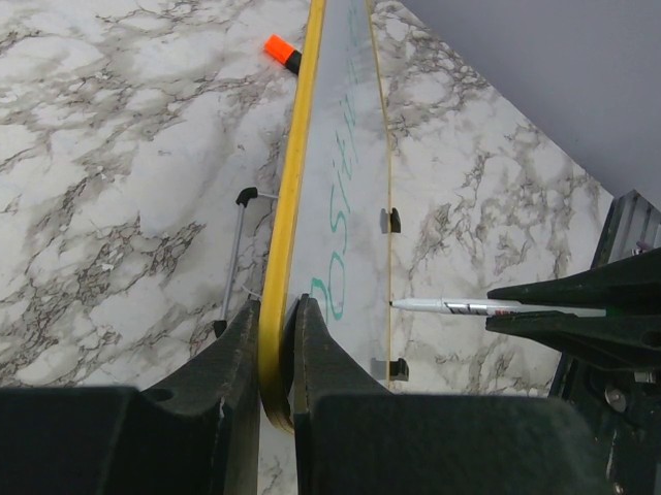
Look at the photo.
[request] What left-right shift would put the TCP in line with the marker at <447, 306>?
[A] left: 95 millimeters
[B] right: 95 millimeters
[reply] B
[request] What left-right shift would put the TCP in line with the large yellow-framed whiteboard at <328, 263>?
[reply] Right: 19 millimeters
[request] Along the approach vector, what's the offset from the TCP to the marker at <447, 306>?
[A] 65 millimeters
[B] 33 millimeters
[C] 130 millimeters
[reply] A
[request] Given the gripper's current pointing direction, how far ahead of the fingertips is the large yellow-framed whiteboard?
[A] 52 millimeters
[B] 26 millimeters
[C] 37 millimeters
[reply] C
